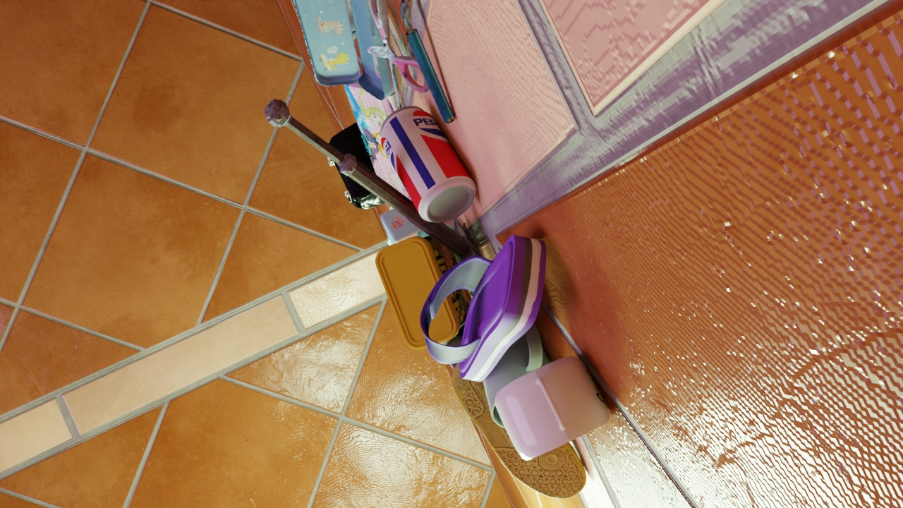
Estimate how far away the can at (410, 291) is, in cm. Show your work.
Endpoints: (403, 239), (444, 342)
Physical size ≈ 14.1 cm
Size in pixels = √((444 − 403)² + (342 − 239)²) = 111 px
Focal length ≈ 650 px
Distance = focal length × physical size ÷ size in pixels = 650 × 14.1 ÷ 111 = 82.6 cm
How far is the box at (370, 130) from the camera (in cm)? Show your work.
Endpoints: (365, 91), (403, 194)
Physical size ≈ 17.5 cm
Size in pixels = √((403 − 365)² + (194 − 91)²) = 110 px
Distance = focal length × physical size ÷ size in pixels = 650 × 17.5 ÷ 110 = 103.4 cm
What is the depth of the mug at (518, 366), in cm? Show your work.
Endpoints: (539, 334), (488, 407)
Physical size ≈ 10.2 cm
Size in pixels = √((539 − 488)² + (407 − 334)²) = 89 px
Distance = focal length × physical size ÷ size in pixels = 650 × 10.2 ÷ 89 = 74.5 cm
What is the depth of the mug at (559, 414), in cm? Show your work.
Endpoints: (505, 429), (594, 384)
Physical size ≈ 9.2 cm
Size in pixels = √((594 − 505)² + (429 − 384)²) = 100 px
Distance = focal length × physical size ÷ size in pixels = 650 × 9.2 ÷ 100 = 59.8 cm
